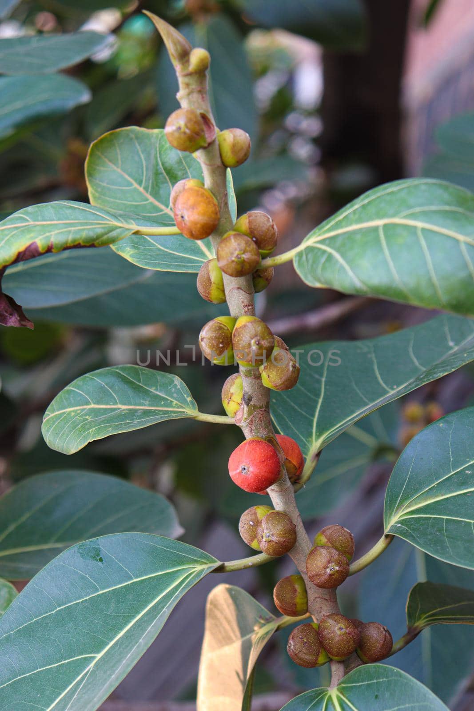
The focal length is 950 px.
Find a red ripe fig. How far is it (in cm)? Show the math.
Location: (254, 465)
Edge pixels: (252, 491), (256, 437)
Span in the image = sqrt((256 - 252)**2 + (491 - 437)**2) = 54 px
Actual span ~ 1.7 cm
Depth = focal length * actual span / span in the image = 950 * 1.7 / 54 = 29.9 cm
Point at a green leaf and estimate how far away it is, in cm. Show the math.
Location: (113, 405)
Edge pixels: (43, 424), (185, 387)
Span in the image = sqrt((185 - 43)**2 + (424 - 387)**2) = 147 px
Actual span ~ 5.0 cm
Depth = focal length * actual span / span in the image = 950 * 5.0 / 147 = 32.3 cm
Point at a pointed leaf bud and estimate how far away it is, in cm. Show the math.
Location: (171, 39)
Edge pixels: (145, 10), (185, 58)
Span in the image = sqrt((185 - 145)**2 + (58 - 10)**2) = 62 px
Actual span ~ 1.8 cm
Depth = focal length * actual span / span in the image = 950 * 1.8 / 62 = 27.6 cm
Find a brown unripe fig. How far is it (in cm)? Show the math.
Location: (196, 213)
Edge pixels: (194, 186), (199, 239)
Span in the image = sqrt((199 - 194)**2 + (239 - 186)**2) = 53 px
Actual span ~ 1.6 cm
Depth = focal length * actual span / span in the image = 950 * 1.6 / 53 = 28.7 cm
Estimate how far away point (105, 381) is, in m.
0.325
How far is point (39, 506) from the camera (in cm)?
41.4
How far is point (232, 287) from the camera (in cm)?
29.5
